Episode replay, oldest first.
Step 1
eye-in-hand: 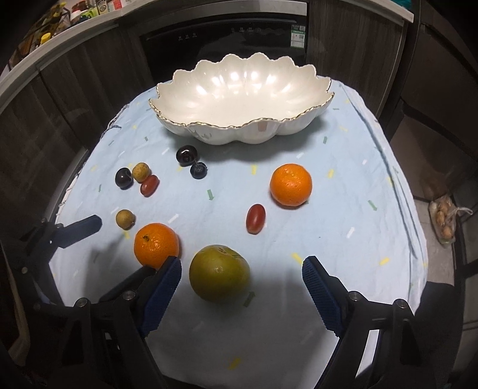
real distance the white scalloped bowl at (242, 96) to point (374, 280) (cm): 35.2
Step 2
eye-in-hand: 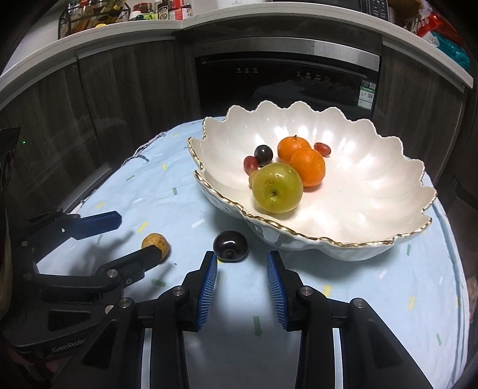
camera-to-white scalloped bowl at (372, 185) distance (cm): 20.0
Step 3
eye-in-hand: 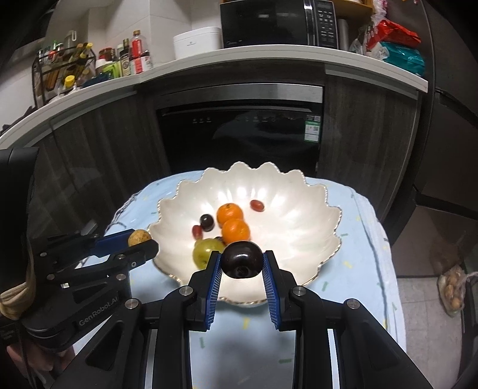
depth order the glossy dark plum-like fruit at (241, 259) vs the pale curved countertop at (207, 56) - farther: pale curved countertop
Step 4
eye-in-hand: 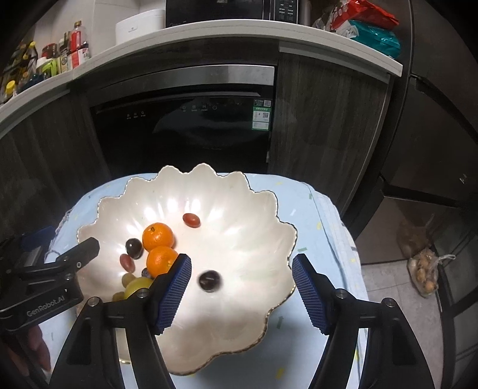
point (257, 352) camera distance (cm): 15.5
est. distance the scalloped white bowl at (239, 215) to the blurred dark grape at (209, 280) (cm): 10.6
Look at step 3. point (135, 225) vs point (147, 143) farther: point (147, 143)
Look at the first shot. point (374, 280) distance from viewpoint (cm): 13.7
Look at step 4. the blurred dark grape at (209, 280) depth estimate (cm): 18.7
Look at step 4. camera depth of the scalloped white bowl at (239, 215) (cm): 26.3
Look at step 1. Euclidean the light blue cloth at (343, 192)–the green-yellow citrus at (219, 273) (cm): 16.4
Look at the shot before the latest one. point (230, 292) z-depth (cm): 21.5
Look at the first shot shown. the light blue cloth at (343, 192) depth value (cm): 19.1
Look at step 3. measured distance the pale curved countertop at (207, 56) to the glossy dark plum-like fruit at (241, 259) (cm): 54.2
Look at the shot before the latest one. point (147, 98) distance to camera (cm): 54.5
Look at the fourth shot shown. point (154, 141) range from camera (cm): 48.7
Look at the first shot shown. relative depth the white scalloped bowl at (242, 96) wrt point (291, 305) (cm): 16.1
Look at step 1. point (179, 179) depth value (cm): 22.2
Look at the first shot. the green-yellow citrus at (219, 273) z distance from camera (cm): 12.1
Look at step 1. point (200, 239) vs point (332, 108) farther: point (332, 108)
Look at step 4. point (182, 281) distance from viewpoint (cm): 9.5
